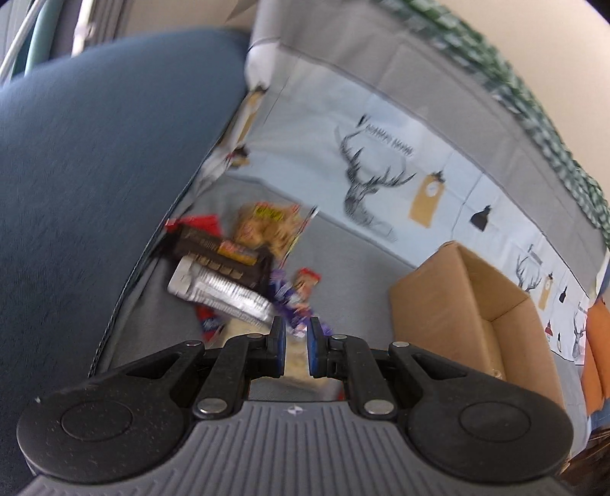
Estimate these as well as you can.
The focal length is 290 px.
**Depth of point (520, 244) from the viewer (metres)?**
0.619

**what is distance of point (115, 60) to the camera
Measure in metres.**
0.159

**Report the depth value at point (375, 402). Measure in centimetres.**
6.1

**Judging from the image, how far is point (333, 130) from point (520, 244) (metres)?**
0.613

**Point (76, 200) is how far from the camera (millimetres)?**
114

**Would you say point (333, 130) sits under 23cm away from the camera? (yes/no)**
No

